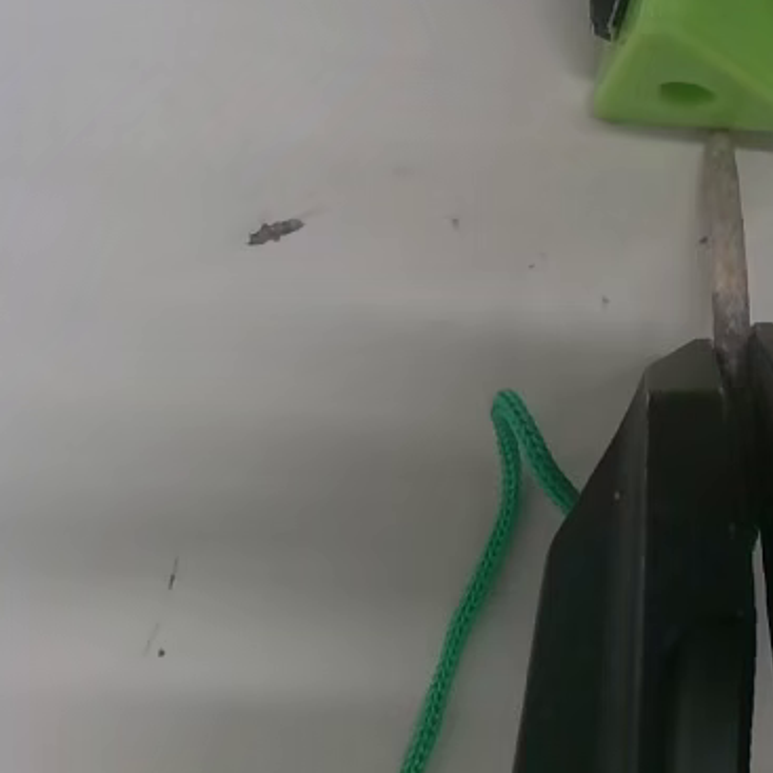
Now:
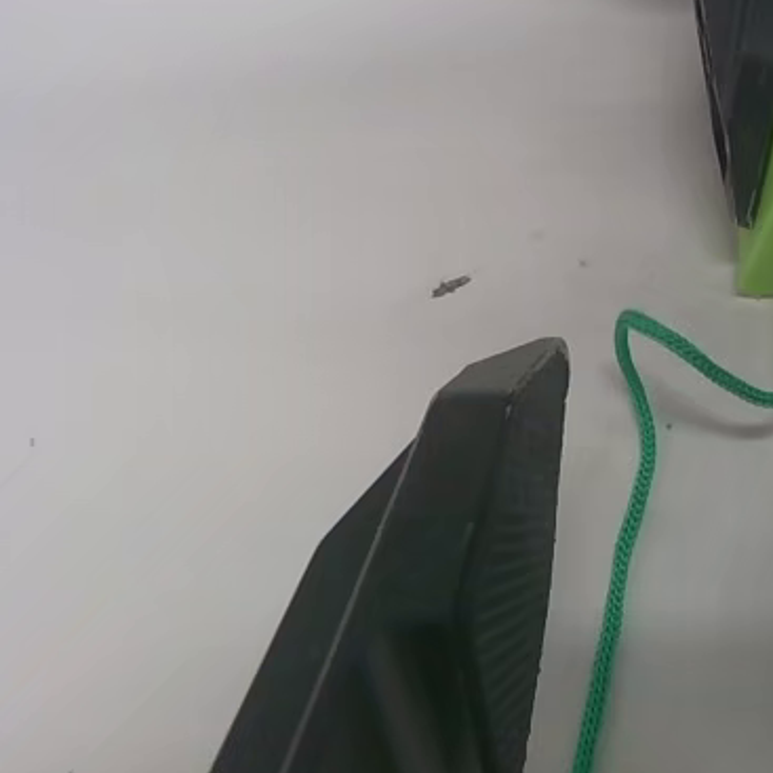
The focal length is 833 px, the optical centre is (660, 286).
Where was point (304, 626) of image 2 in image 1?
on the gripper
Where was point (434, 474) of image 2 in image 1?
on the gripper
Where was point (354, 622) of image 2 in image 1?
on the gripper
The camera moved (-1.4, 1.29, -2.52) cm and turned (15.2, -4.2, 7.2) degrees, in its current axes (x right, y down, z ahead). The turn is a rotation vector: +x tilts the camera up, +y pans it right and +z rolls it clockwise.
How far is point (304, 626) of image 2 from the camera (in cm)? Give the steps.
Match in image 1: it moves with the camera, so can't triangulate
Depth by eye ≈ 6.0 cm
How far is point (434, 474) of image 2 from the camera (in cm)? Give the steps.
Match in image 1: it moves with the camera, so can't triangulate
Depth by eye ≈ 6.7 cm
